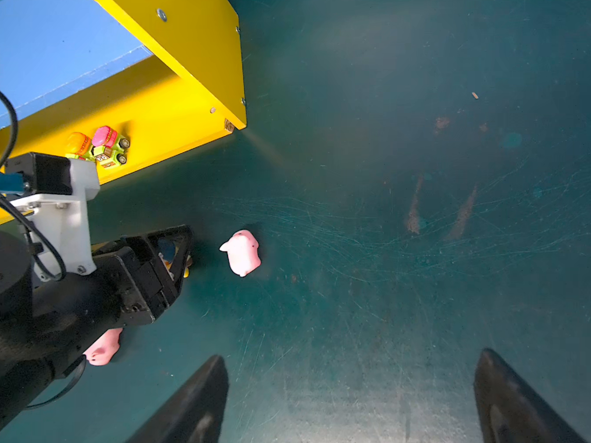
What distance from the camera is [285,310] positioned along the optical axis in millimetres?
320

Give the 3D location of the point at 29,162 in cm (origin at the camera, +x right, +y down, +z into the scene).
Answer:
(-18.6, -4.1, 24.3)

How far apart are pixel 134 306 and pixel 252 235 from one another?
0.12m

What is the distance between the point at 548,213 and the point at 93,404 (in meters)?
0.52

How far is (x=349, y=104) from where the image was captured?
34.5 cm

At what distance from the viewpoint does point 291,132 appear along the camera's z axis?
0.37m

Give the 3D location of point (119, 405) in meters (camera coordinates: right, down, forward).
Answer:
(-0.191, 0.191, 0.381)

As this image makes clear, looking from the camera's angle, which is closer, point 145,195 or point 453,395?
point 453,395

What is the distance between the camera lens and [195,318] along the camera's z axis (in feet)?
1.20

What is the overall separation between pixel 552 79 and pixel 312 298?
319 mm

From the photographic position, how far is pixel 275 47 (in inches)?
16.57

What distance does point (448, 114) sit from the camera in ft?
0.95

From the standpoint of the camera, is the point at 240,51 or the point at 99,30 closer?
the point at 99,30

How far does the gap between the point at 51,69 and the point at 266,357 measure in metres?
0.36

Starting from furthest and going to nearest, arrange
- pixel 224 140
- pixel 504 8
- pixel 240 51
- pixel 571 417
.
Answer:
pixel 240 51, pixel 224 140, pixel 504 8, pixel 571 417

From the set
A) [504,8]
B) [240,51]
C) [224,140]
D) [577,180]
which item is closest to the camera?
[577,180]

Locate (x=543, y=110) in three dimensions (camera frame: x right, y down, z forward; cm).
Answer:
(24.3, -10.2, 24.8)

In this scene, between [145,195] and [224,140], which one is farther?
[145,195]

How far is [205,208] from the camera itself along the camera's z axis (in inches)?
15.77

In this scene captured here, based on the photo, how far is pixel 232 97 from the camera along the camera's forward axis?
0.39m

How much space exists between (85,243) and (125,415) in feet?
0.71

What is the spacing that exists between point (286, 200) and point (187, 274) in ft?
0.48

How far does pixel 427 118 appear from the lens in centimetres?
29.8
